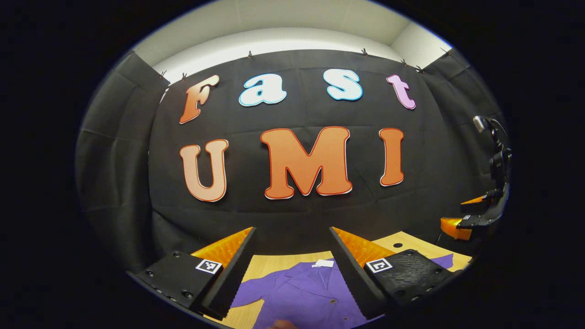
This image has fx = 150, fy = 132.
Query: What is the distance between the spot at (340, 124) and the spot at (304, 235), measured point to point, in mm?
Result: 582 millimetres
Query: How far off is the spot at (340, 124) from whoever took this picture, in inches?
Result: 22.2 inches
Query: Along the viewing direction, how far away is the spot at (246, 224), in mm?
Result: 616 millimetres
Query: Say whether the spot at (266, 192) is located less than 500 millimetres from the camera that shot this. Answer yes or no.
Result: no
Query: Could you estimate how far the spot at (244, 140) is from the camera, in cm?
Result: 60.1 centimetres
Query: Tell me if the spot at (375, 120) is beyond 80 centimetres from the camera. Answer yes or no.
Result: no
